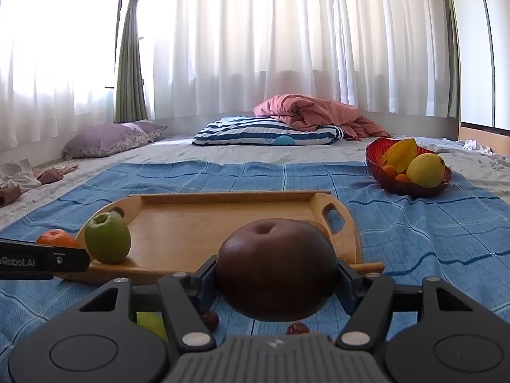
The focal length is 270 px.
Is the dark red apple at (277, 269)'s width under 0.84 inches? No
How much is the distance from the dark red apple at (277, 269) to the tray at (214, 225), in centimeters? Close to 29.9 centimeters.
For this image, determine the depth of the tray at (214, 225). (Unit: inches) It's about 15.4 inches away.
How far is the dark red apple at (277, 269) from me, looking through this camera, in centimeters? Roughly 10.5 centimeters.
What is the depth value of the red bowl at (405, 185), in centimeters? Roughly 52.2 centimeters.
